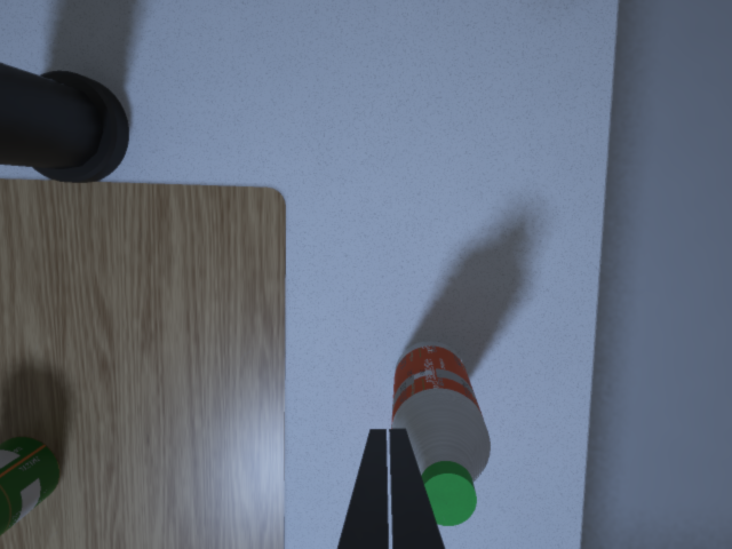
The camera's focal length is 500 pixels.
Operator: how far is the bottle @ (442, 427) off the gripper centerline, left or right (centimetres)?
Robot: Roughly 3.4 centimetres right for the bottle @ (442, 427).
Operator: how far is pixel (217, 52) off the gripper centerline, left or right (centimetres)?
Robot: Roughly 13.9 centimetres left for pixel (217, 52).
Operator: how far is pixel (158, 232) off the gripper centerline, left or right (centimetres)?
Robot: Roughly 19.9 centimetres left for pixel (158, 232).
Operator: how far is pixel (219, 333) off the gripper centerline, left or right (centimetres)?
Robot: Roughly 14.9 centimetres left for pixel (219, 333).
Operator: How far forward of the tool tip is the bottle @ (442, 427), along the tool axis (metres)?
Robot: Roughly 0.141 metres.
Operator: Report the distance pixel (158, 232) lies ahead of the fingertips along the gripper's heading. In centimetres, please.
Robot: 30.5 centimetres forward.
